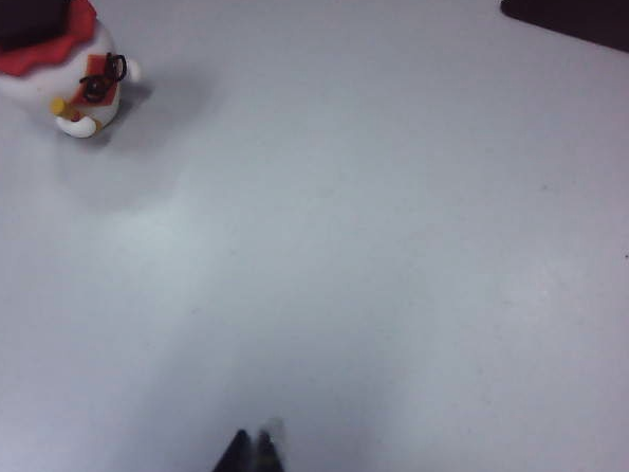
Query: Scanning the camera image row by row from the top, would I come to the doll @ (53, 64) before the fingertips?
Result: yes
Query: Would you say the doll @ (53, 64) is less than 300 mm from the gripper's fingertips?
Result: yes
